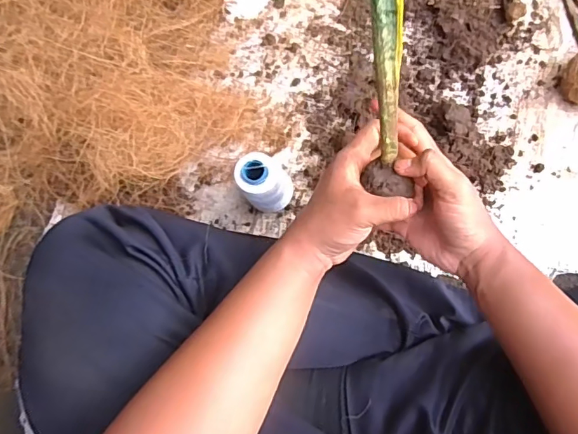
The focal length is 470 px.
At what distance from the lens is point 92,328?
43.6cm

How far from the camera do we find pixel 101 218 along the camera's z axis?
0.487 metres

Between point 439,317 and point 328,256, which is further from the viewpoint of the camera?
point 439,317

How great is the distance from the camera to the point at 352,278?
51.7cm

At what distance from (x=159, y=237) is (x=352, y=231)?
0.608ft

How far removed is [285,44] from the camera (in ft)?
2.091

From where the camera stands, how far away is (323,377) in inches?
18.72

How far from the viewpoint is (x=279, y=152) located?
2.012ft

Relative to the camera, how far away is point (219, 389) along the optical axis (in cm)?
39.1

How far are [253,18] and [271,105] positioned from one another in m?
0.131

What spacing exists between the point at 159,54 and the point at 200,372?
0.392 meters

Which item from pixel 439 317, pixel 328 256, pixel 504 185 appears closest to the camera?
pixel 328 256

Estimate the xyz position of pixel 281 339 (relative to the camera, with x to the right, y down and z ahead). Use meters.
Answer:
(-0.002, 0.103, 0.419)

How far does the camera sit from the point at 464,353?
448 millimetres

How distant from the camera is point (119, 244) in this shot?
456mm

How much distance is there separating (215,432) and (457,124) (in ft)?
1.368

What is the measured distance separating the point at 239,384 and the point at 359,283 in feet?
0.574

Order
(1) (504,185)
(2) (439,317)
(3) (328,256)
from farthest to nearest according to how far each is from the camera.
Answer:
(1) (504,185)
(2) (439,317)
(3) (328,256)

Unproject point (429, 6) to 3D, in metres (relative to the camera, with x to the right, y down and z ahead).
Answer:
(0.199, -0.295, 0.618)

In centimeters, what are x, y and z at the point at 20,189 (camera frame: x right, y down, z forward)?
(-30.6, -3.6, 62.2)

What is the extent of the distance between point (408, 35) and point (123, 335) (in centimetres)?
49.6

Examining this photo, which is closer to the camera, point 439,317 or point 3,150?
point 439,317
